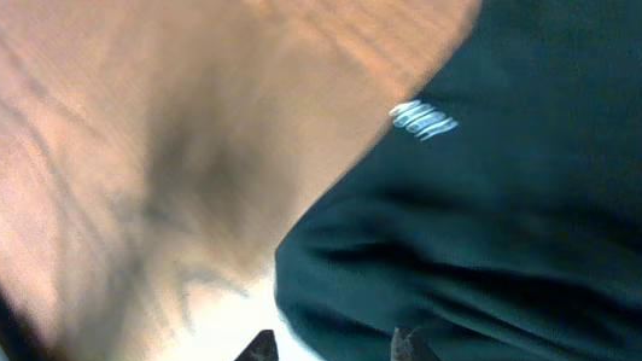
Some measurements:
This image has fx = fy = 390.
Operator: Is the small white logo too wide to fit between gripper fingers that open to 0.01 m?
A: No
B: Yes
Robot: B
Operator: As the camera sees it, how much left or right, up or down, and forward or back does the small white logo at pixel (426, 122) need to travel to get to the black fabric at pixel (512, 236)?
A: 0.04 m to the left / 0.07 m up / 0.03 m back
B: 0.04 m to the right / 0.07 m up / 0.03 m back
C: 0.04 m to the left / 0.07 m down / 0.03 m back
D: 0.04 m to the right / 0.07 m down / 0.03 m back
Robot: D
